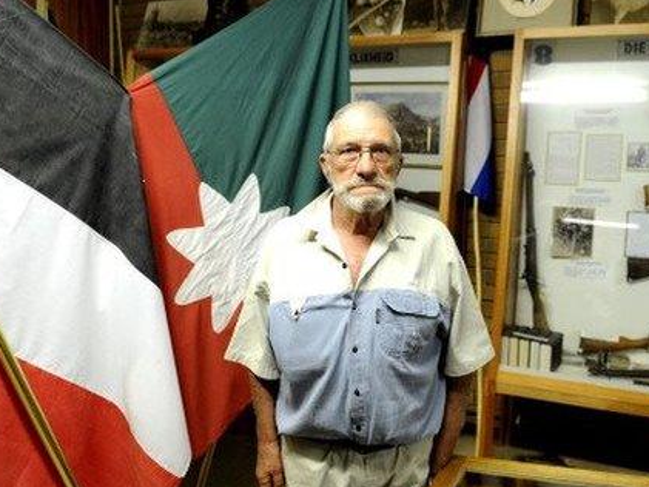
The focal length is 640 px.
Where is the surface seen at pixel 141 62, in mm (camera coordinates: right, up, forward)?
(-1057, 1044, 3698)

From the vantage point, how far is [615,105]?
102 inches

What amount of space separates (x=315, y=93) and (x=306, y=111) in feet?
0.28

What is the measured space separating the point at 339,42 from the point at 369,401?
128cm

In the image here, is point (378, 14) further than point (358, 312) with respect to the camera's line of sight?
Yes

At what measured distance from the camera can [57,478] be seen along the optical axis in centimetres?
149

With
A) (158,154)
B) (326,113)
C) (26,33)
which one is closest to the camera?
(26,33)

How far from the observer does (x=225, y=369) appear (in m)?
1.99

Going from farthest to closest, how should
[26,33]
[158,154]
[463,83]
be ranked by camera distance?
[463,83] → [158,154] → [26,33]

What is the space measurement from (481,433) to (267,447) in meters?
1.17

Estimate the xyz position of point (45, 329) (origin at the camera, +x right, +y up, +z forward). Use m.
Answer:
(-0.64, -0.20, 1.48)

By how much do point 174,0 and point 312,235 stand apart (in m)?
2.84

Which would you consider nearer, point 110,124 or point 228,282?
point 110,124

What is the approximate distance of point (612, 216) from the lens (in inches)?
103

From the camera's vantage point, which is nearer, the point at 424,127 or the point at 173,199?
the point at 173,199

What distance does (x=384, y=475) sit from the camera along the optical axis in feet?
5.61

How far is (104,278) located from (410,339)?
80 centimetres

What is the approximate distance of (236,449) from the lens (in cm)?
357

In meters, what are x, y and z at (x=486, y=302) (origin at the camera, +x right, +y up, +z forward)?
(0.86, -0.32, 3.37)

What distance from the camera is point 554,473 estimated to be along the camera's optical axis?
4.93 feet

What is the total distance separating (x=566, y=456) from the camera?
304 cm

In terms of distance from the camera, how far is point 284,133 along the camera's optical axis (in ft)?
7.10

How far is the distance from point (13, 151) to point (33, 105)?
12 centimetres
